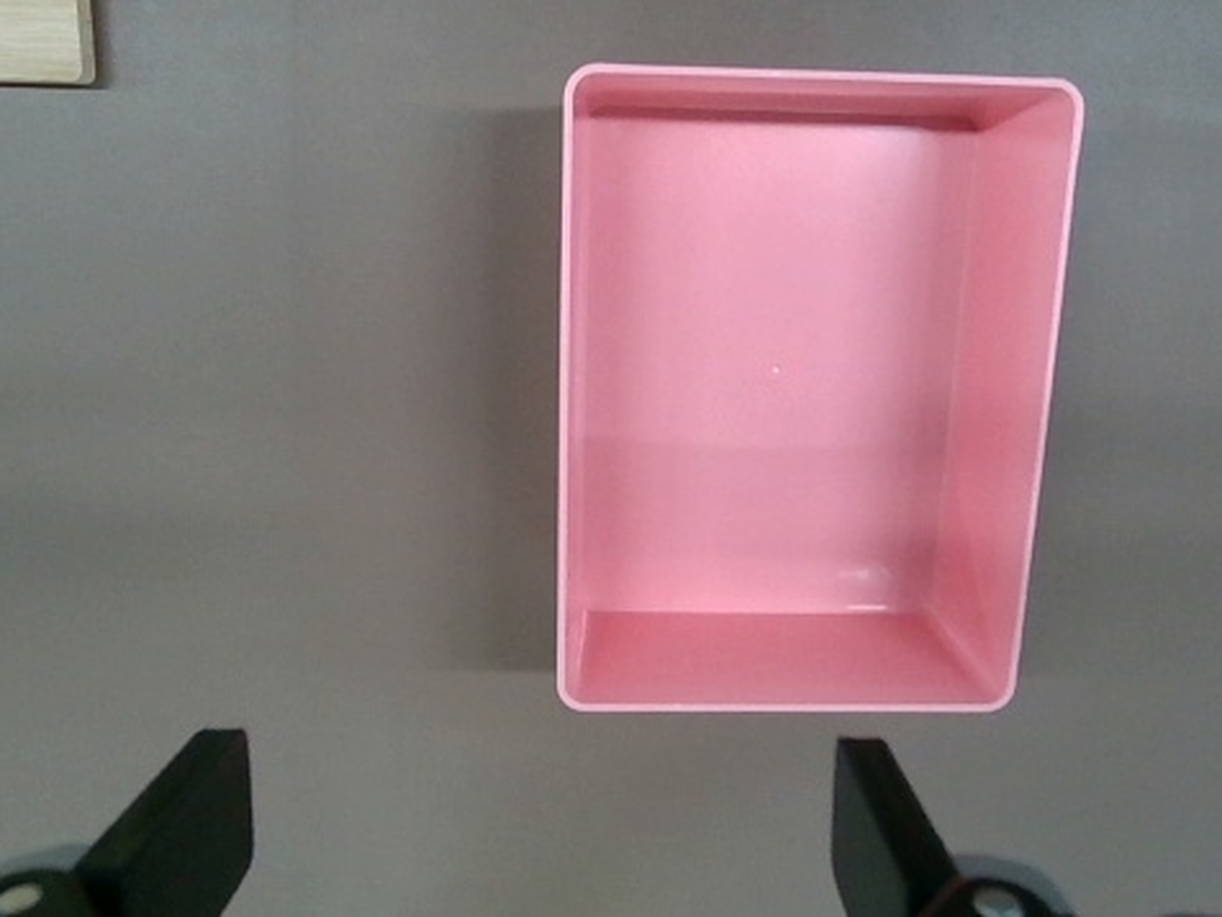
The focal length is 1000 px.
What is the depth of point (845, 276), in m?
0.571
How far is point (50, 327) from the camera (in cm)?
56.2
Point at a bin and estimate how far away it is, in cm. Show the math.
Pixel: (997, 394)
Endpoints: (812, 709), (823, 72)
Size in pixels = sqrt((823 - 812)^2 + (709 - 72)^2) = 637 px
Actual size: about 32.4 cm
Distance = focal length * actual size / size in pixels = 1000 * 32.4 / 637 = 50.9 cm
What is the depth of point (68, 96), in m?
0.536
